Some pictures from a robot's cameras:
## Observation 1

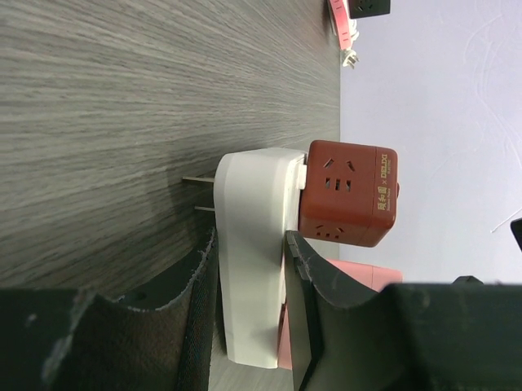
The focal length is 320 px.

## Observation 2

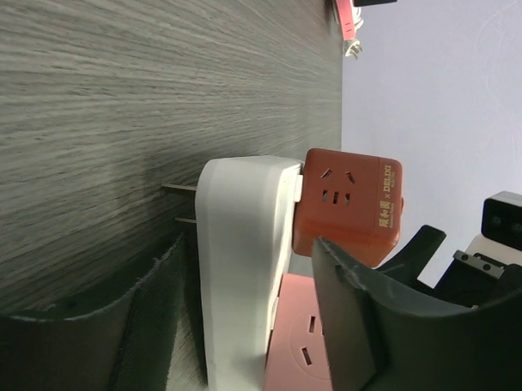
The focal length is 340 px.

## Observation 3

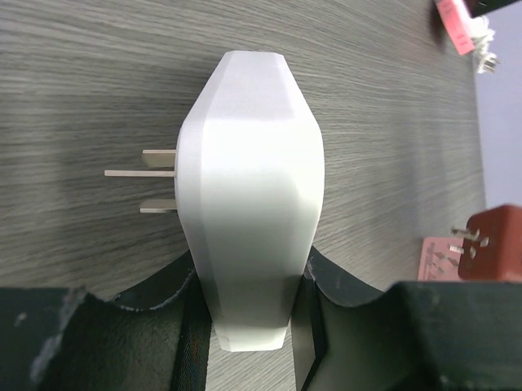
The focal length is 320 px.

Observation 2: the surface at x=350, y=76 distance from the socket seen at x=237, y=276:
62.0 centimetres.
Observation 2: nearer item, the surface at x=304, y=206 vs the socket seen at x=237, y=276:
The socket seen at x=237, y=276.
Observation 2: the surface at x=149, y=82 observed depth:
13.0 centimetres.
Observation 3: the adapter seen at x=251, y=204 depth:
7.0 centimetres.
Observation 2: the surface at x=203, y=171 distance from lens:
12.6 centimetres.
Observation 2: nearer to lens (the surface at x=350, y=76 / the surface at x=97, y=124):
The surface at x=97, y=124.
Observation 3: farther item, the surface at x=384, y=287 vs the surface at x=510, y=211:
The surface at x=384, y=287.
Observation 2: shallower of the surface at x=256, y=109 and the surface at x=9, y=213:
The surface at x=9, y=213.
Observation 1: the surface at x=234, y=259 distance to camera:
14.5 centimetres.
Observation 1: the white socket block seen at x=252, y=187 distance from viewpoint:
12.8 centimetres.
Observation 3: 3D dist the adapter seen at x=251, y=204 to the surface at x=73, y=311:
4.2 centimetres.
